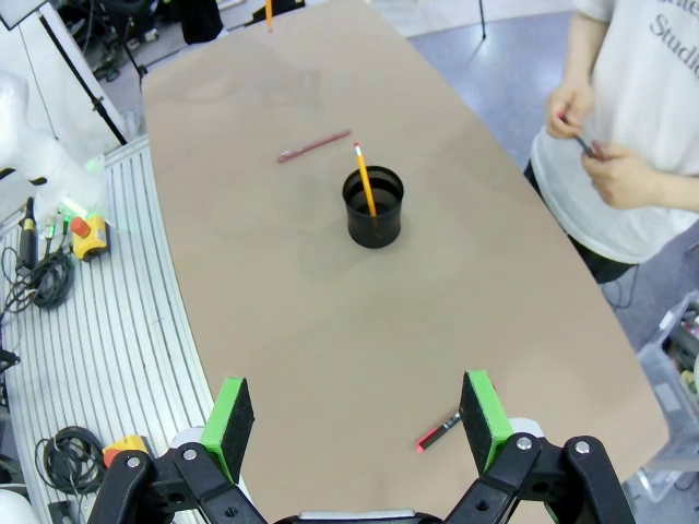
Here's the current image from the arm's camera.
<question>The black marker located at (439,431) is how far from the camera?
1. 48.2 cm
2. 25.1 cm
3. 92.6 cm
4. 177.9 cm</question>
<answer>1</answer>
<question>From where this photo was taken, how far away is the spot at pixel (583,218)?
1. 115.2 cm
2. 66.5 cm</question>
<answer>2</answer>
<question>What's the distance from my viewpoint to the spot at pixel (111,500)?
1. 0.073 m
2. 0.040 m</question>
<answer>1</answer>
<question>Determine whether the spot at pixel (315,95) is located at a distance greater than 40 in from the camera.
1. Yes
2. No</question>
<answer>2</answer>
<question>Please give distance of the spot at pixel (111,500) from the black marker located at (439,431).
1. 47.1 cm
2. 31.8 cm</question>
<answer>1</answer>
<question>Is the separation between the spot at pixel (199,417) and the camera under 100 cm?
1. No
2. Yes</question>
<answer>2</answer>
